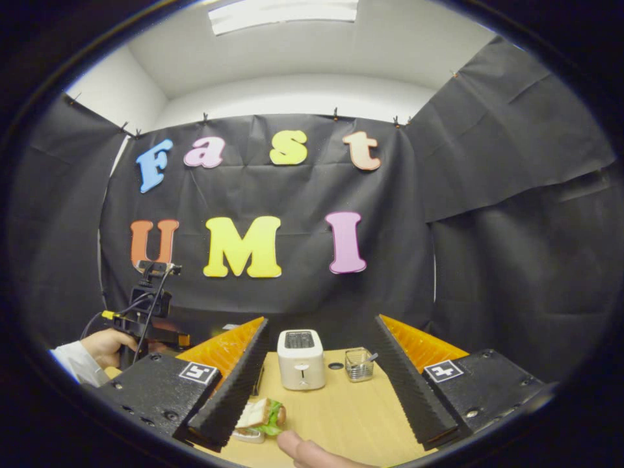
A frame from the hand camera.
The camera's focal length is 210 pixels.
1. Check if the spot at column 209, row 166 is closer to camera than the spot at column 377, row 390.
No.
2. How far away does the spot at column 329, row 224 sit from the point where this was shot?
About 96.0 cm.
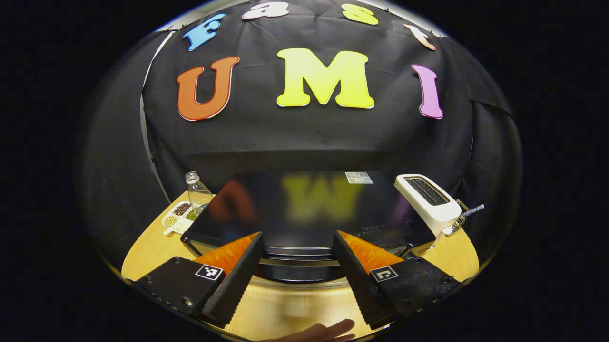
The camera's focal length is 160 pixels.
3. How far away does the spot at column 308, row 145 sit from the point where this was shot?
About 48.8 cm.
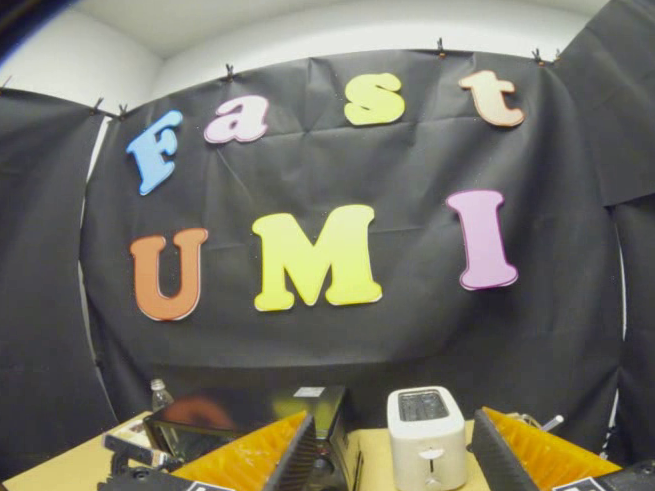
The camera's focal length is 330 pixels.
4. How far away does the spot at column 468, row 331 sit from the point where this was shot?
About 76.9 cm.
